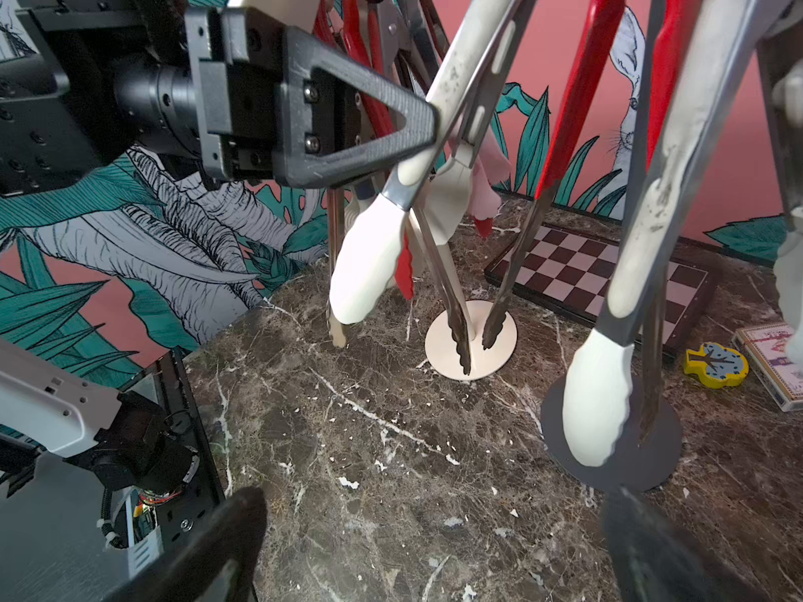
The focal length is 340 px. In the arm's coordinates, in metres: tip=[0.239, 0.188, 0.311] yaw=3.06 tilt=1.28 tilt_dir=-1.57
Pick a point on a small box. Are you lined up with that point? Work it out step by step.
Small box: at (785, 382)
Going straight down, the gripper lands: below the picture
Gap right in the picture ≈ 0.308 m
Gap up in the picture ≈ 0.172 m
Picture right, in the arm's axes = (cos(yaw), sin(yaw)) = (cos(3.06), sin(3.06)) = (-0.997, 0.082)
Picture up, in the arm's axes = (-sin(yaw), cos(yaw)) = (-0.082, -0.997)
Move = gap right · picture right + gap up · picture up = 0.308 · (-0.997, 0.082) + 0.172 · (-0.082, -0.997) = (-0.321, -0.146) m
Goal = tip + move = (0.239, 0.188) + (-0.321, -0.146) = (-0.082, 0.042) m
Distance to move = √((-0.321)² + (-0.146)²) = 0.353 m
Lined up (within 0.02 m)? 0.353 ≥ 0.02, so no
